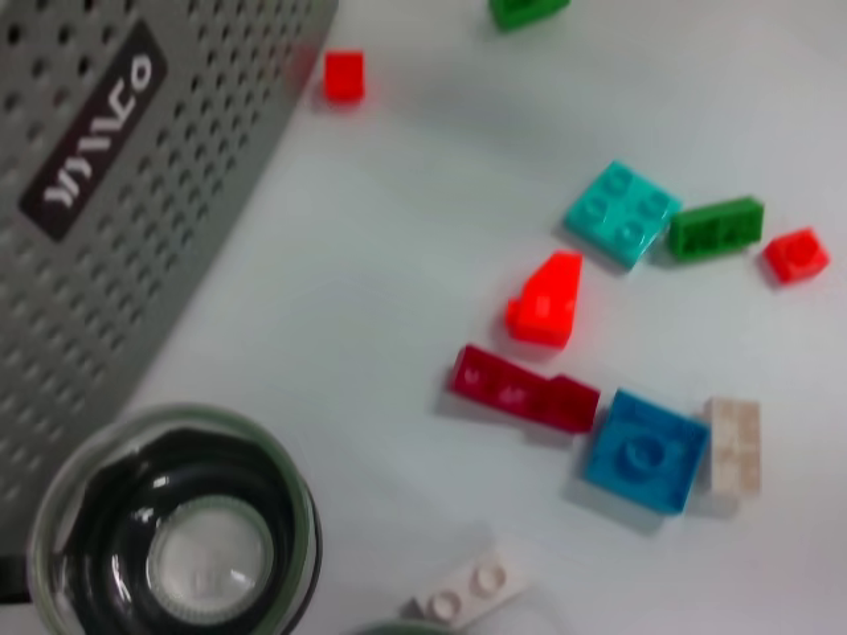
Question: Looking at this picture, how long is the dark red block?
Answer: ~4.9 cm

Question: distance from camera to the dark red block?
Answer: ~27.2 cm

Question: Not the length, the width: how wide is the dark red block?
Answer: ~1.6 cm

